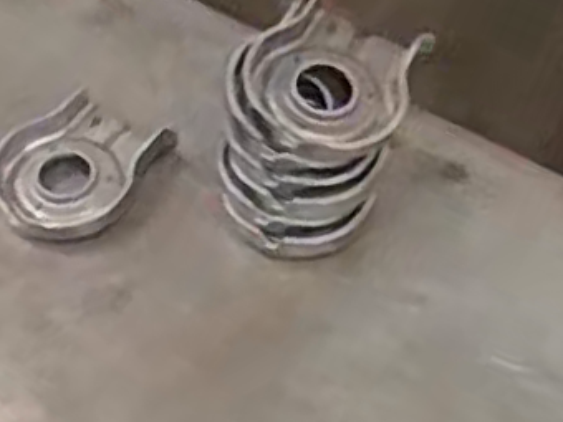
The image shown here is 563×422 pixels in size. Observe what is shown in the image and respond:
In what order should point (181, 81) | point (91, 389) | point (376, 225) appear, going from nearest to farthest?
point (91, 389) < point (376, 225) < point (181, 81)

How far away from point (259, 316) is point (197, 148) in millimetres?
150

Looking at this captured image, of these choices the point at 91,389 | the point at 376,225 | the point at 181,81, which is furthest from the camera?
the point at 181,81

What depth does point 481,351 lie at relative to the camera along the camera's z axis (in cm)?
62.6

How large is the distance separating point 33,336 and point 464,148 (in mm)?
346

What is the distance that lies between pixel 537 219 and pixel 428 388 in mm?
167

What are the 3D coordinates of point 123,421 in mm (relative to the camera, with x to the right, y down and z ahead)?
(-95, 126, 575)

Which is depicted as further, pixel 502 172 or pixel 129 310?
pixel 502 172

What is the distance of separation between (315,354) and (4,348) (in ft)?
0.648

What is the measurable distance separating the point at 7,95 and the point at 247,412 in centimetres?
35.3

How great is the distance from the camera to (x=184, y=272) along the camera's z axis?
0.658 meters

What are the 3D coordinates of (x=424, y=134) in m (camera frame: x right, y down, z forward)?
(0.108, -0.058, 0.737)

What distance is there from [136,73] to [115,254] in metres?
0.184

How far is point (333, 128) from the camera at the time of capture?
0.622 metres

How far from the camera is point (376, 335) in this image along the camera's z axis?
0.632 m

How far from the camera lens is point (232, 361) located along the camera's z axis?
0.615 metres

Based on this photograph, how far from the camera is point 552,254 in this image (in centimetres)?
67.8

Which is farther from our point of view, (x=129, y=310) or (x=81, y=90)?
(x=81, y=90)

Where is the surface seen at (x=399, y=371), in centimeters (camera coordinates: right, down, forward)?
(7.4, 10.1, 61.6)

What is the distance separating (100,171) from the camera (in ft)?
2.256

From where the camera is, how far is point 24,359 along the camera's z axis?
59.5 centimetres

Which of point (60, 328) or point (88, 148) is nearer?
point (60, 328)

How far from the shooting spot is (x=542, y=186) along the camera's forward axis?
716 mm
